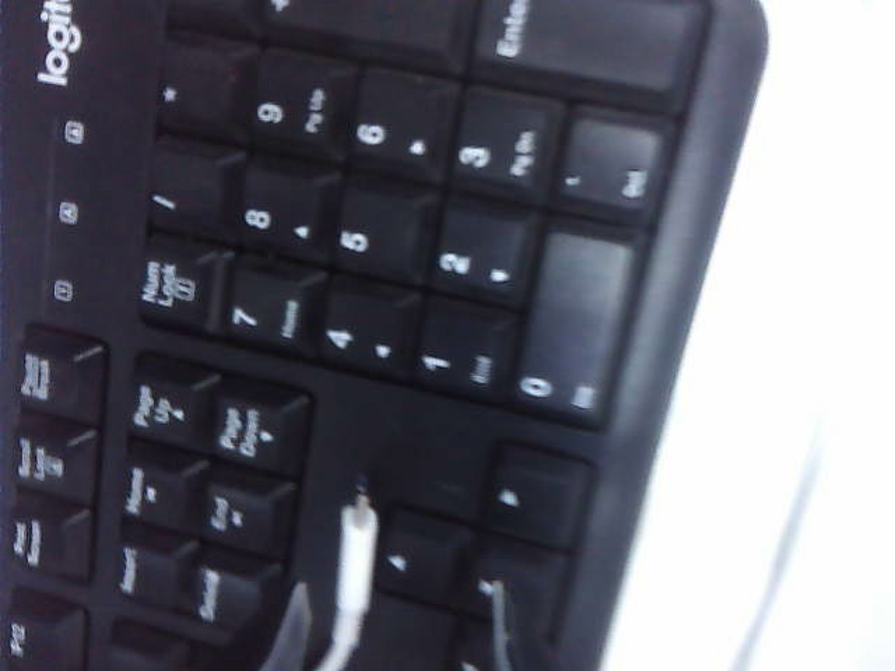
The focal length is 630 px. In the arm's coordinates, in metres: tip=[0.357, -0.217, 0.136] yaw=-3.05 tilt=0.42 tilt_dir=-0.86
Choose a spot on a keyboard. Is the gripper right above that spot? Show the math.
Keyboard: pixel (421, 208)
Spot straight below the gripper: (449, 508)
Gap right in the image ≈ -0.006 m
Gap up in the image ≈ 0.057 m
Image right, in the arm's axes = (cos(yaw), sin(yaw)) = (cos(-3.05), sin(-3.05)) = (-0.996, -0.091)
Image up, in the arm's axes = (-sin(yaw), cos(yaw)) = (0.091, -0.996)
Move = gap right × image right + gap up × image up = -0.006 × (-0.996, -0.091) + 0.057 × (0.091, -0.996) = (0.011, -0.056) m
Target = tip + move = (0.357, -0.217) + (0.011, -0.056) = (0.368, -0.273) m
Length of the move = √(0.011² + (-0.056)²) = 0.057 m
Lined up (within 0.02 m)? 0.057 ≥ 0.02, so no
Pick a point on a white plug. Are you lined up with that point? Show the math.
White plug: pixel (355, 552)
Spot straight below the gripper: (449, 508)
Gap right in the image ≈ -0.016 m
Gap up in the image ≈ -0.007 m
Image right, in the arm's axes = (cos(yaw), sin(yaw)) = (cos(-3.05), sin(-3.05)) = (-0.996, -0.091)
Image up, in the arm's axes = (-sin(yaw), cos(yaw)) = (0.091, -0.996)
Move = gap right × image right + gap up × image up = -0.016 × (-0.996, -0.091) + (-0.007) × (0.091, -0.996) = (0.015, 0.008) m
Target = tip + move = (0.357, -0.217) + (0.015, 0.008) = (0.372, -0.209) m
Length of the move = √(0.015² + 0.008²) = 0.017 m
Lined up (within 0.02 m)? 0.017 < 0.02, so yes
